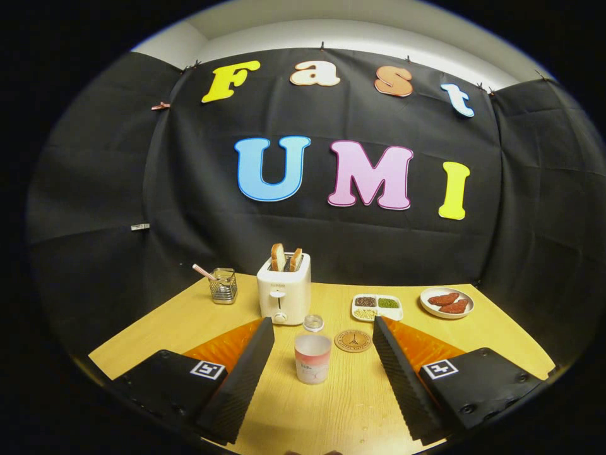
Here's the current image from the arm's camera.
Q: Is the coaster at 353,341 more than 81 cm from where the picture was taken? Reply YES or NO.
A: NO
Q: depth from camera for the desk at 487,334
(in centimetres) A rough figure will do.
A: 33
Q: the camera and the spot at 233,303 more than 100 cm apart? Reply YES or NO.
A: NO
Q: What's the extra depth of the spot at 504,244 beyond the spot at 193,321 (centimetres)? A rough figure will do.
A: 27
